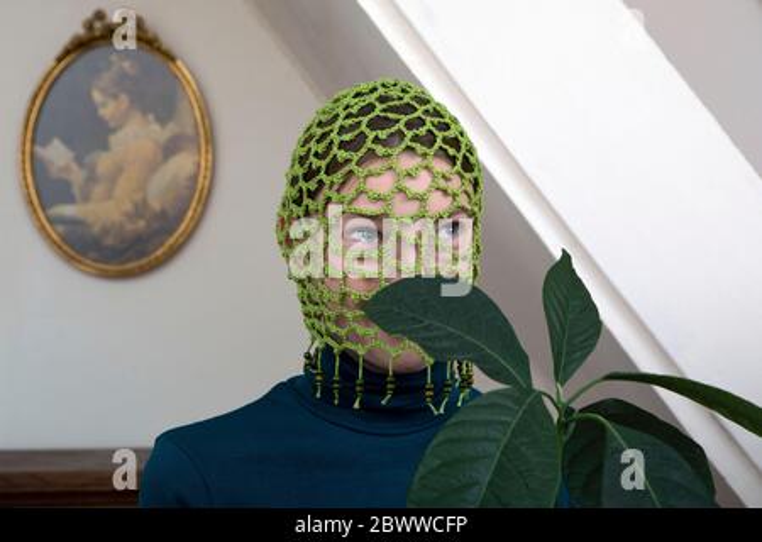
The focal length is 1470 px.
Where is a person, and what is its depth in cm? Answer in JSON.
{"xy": [346, 353], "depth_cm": 126.8}
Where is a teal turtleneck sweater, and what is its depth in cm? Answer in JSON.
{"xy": [303, 446], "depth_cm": 125.7}
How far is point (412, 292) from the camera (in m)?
0.883
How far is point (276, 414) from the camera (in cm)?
130.2
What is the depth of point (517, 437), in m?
0.854
